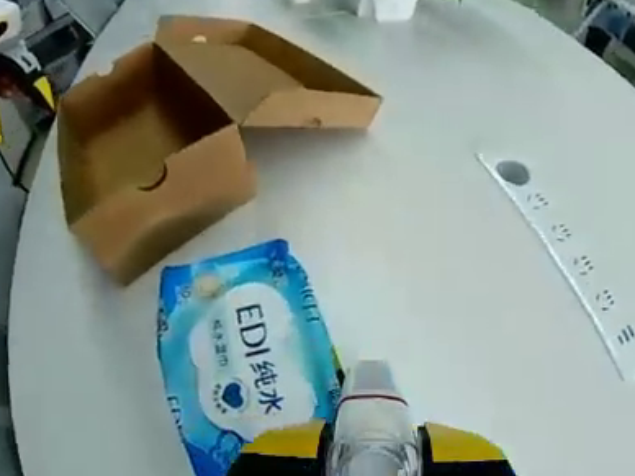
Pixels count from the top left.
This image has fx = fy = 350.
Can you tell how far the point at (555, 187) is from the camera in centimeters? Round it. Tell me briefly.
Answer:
Roughly 32cm from the viewpoint.
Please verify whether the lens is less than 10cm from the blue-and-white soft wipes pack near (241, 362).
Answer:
No
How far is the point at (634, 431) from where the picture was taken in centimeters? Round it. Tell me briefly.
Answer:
Its depth is about 17cm.
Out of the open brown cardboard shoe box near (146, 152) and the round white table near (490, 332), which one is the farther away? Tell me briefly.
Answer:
I'd go with the open brown cardboard shoe box.
